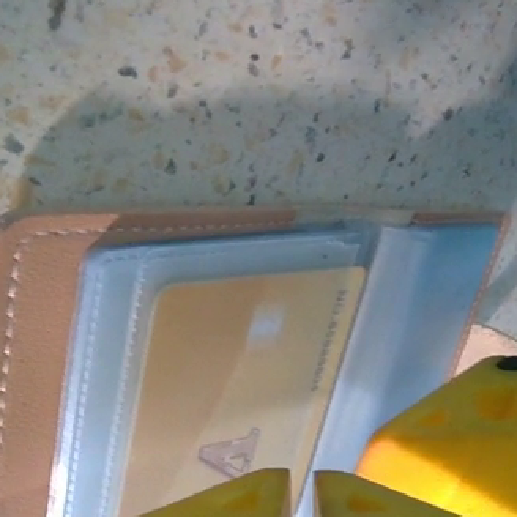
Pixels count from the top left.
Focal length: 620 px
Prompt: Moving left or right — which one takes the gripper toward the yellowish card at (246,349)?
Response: left

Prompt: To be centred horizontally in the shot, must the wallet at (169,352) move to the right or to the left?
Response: right

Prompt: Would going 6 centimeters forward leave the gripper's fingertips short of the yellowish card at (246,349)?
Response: no

